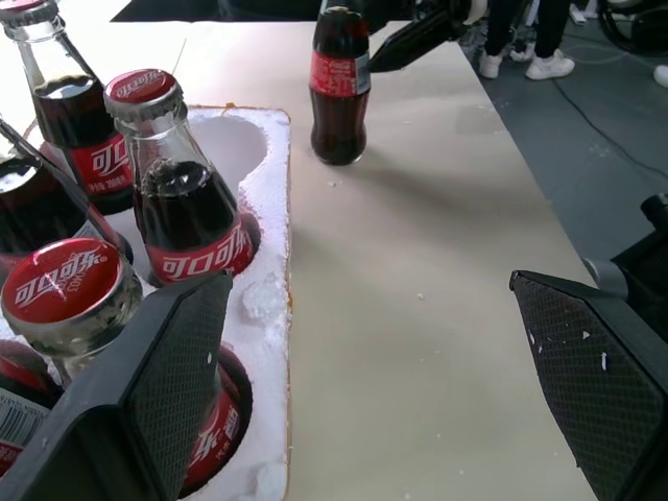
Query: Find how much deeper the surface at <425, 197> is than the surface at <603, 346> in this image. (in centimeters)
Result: About 30.3 centimetres.
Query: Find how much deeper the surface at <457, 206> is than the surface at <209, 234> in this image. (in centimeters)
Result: About 18.2 centimetres.
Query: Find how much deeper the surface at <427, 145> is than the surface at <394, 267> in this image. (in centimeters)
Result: About 10.5 centimetres.
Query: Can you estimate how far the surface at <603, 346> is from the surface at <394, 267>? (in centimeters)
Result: About 25.0 centimetres.
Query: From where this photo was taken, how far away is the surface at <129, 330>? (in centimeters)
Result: About 6.9 centimetres.
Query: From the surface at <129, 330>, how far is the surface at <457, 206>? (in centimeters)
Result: About 33.4 centimetres.
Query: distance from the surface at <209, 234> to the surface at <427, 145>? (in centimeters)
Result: About 30.1 centimetres.
